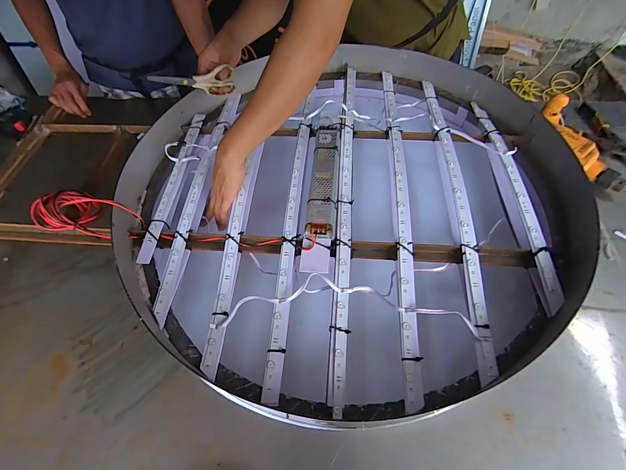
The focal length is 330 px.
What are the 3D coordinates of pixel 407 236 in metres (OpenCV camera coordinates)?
(0.174, 0.002, 0.608)

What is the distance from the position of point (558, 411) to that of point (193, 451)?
603mm

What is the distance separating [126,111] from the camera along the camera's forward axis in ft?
3.672

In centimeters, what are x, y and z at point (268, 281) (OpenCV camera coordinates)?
(-8.8, 9.2, 65.4)

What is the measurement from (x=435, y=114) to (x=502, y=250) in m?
0.393

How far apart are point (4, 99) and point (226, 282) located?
41.41 inches

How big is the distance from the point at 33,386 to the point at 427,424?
70.1cm

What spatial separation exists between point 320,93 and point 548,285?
81.1 cm

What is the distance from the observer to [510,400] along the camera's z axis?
1.795 ft

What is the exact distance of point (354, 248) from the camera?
2.014ft

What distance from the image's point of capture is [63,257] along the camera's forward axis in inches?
29.17

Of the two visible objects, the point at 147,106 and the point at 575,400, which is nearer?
the point at 575,400

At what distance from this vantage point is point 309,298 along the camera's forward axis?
64.7 cm

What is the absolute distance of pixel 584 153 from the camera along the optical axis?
806mm

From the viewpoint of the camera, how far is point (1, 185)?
0.777 m

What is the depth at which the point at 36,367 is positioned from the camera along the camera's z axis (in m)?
0.620

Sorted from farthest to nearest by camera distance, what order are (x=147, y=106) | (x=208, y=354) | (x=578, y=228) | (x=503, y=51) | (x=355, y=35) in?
(x=503, y=51) > (x=147, y=106) > (x=355, y=35) > (x=578, y=228) > (x=208, y=354)

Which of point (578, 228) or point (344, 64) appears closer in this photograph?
point (578, 228)

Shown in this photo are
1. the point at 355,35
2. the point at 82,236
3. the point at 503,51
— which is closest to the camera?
the point at 82,236

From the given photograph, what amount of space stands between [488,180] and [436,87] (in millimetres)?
323

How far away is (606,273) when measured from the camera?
0.698 metres

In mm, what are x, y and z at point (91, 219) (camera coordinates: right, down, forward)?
(-460, -33, 682)
